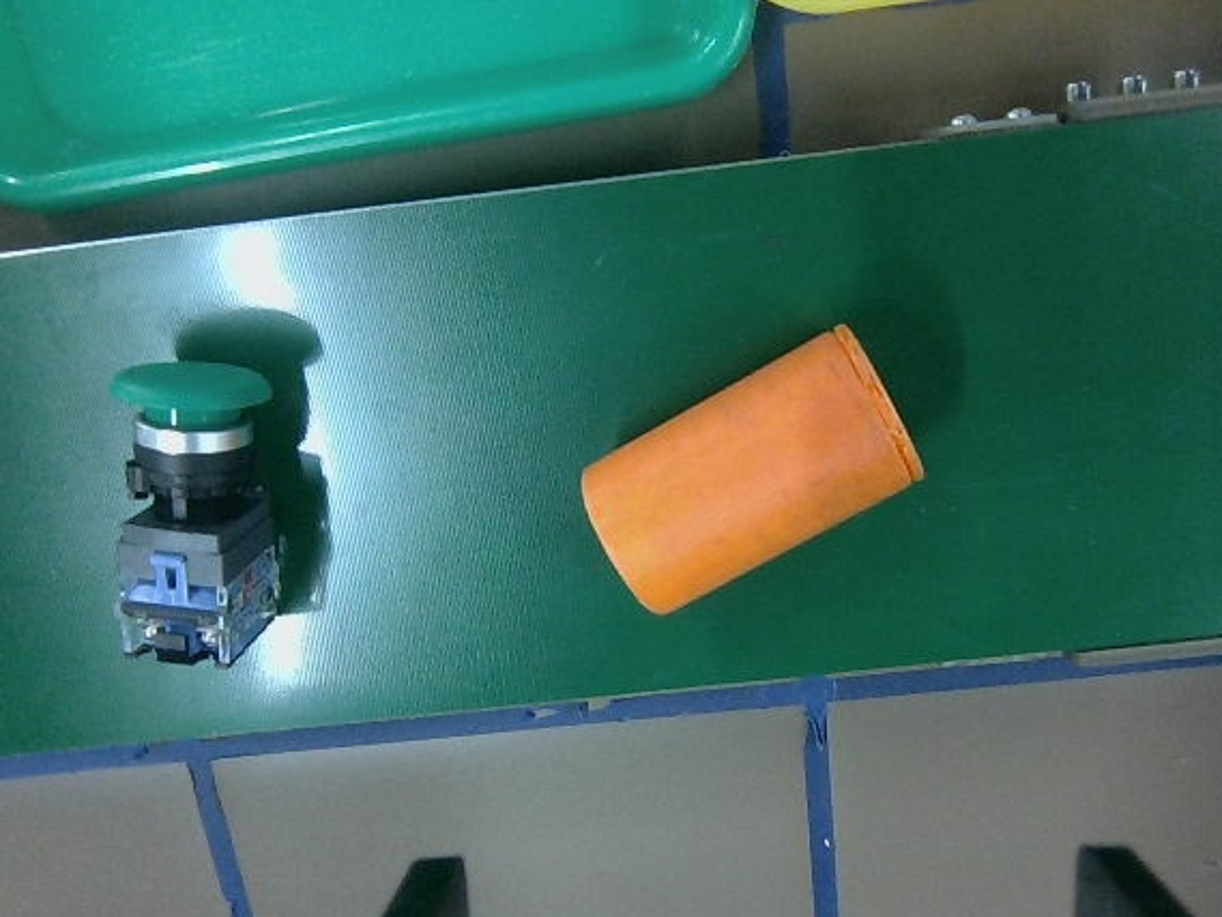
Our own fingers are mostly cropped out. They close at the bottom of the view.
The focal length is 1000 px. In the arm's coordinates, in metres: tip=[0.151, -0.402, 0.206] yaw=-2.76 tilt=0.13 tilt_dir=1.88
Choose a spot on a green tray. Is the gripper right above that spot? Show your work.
Green tray: at (136, 95)
Where the gripper would land: (736, 590)
Gap right in the picture ≈ -0.188 m
Gap up in the picture ≈ 0.151 m
Picture right, in the arm's axes = (cos(yaw), sin(yaw)) = (cos(-2.76), sin(-2.76)) = (-0.928, -0.372)
Picture up, in the arm's axes = (-sin(yaw), cos(yaw)) = (0.372, -0.928)
Move = gap right × picture right + gap up × picture up = -0.188 × (-0.928, -0.372) + 0.151 × (0.372, -0.928) = (0.231, -0.070) m
Goal = tip + move = (0.151, -0.402) + (0.231, -0.070) = (0.382, -0.472) m
Length of the move = √(0.231² + (-0.070)²) = 0.241 m
Lined up (within 0.02 m)? 0.241 ≥ 0.02, so no
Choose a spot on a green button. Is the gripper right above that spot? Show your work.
Green button: at (202, 396)
Where the gripper would land: (736, 590)
Gap right in the picture ≈ -0.138 m
Gap up in the picture ≈ 0.064 m
Picture right, in the arm's axes = (cos(yaw), sin(yaw)) = (cos(-2.76), sin(-2.76)) = (-0.928, -0.372)
Picture up, in the arm's axes = (-sin(yaw), cos(yaw)) = (0.372, -0.928)
Move = gap right × picture right + gap up × picture up = -0.138 × (-0.928, -0.372) + 0.064 × (0.372, -0.928) = (0.152, -0.008) m
Goal = tip + move = (0.151, -0.402) + (0.152, -0.008) = (0.303, -0.410) m
Length of the move = √(0.152² + (-0.008)²) = 0.152 m
Lined up (within 0.02 m)? 0.152 ≥ 0.02, so no
